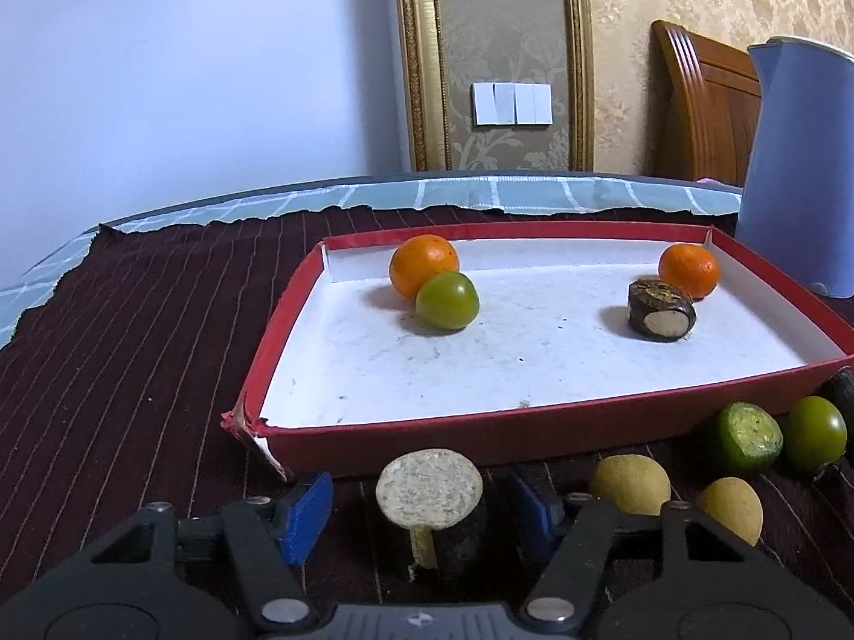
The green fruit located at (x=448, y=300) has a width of 3.2 cm.
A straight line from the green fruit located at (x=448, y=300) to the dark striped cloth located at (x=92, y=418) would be 21.6 cm long.
